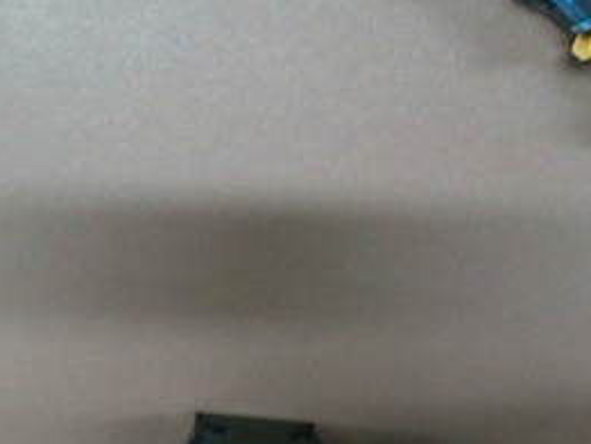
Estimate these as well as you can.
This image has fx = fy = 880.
Input: Camera distance of pixel (78, 96)?
Output: Roughly 215 millimeters.
Input: Depth reading at pixel (109, 422)?
Output: 227 millimeters, roughly.
Input: depth from camera for pixel (293, 223)
Output: 226 millimeters.
Input: Between pixel (526, 127) and pixel (109, 422), how far is it?
Output: Close to 133 millimeters.
Input: Give the 3D distance separating pixel (7, 286) and pixel (293, 223).
Output: approx 74 millimeters
Input: Please tell me the depth of pixel (526, 127) as seen from the camera.
Output: Pixel (526, 127) sits about 230 millimeters away.
Input: What is the distance between pixel (78, 96) and pixel (569, 395), measured point to point?
Output: 153 millimeters
Input: Work out how far pixel (343, 184) is from the camera's viewpoint.
Output: Close to 226 millimeters.
